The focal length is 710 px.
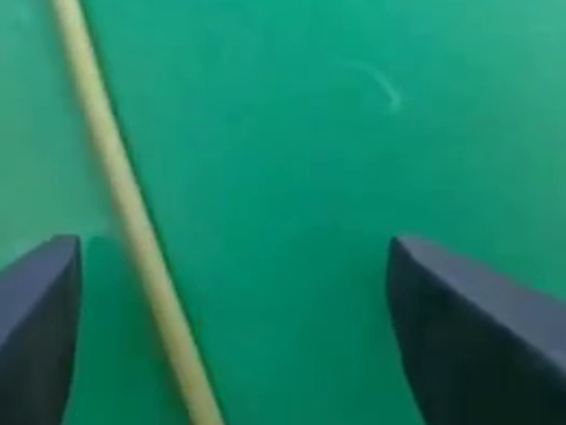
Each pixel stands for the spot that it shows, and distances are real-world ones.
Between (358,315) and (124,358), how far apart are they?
40mm

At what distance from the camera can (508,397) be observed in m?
0.080

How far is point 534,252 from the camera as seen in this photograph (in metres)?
0.124

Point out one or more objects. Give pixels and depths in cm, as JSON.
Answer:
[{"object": "thin yellow-green stem", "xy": [113, 170], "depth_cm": 12.0}]

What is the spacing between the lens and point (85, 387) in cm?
11.8

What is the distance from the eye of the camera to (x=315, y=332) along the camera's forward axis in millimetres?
120

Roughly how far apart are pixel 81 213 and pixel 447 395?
0.065 metres

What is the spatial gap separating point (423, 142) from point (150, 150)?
47 mm

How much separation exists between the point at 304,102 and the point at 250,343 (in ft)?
0.138

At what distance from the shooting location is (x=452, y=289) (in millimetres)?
90

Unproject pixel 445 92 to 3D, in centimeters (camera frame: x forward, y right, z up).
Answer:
(12.6, 2.8, 2.1)

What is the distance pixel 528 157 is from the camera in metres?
0.125

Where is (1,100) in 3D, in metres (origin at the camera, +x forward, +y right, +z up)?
(0.120, -0.051, 0.020)

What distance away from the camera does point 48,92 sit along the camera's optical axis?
4.75 inches

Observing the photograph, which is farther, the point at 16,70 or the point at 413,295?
the point at 16,70

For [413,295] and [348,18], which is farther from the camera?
[348,18]

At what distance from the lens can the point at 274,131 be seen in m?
0.123
